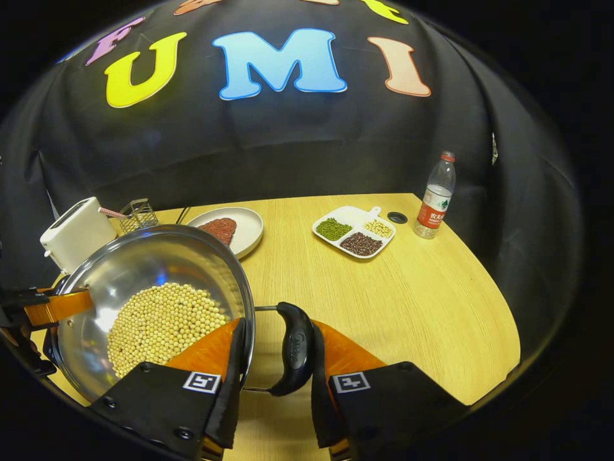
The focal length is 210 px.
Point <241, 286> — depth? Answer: 14.6 centimetres
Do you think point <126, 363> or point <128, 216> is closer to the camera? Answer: point <126, 363>
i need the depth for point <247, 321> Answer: 12.5 centimetres
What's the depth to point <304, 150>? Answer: 54.4 centimetres
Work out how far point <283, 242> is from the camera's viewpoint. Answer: 43.3 centimetres
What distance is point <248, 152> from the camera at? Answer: 52.3 centimetres
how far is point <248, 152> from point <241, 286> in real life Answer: 49.4 centimetres
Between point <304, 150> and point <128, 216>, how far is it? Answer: 52.0 centimetres
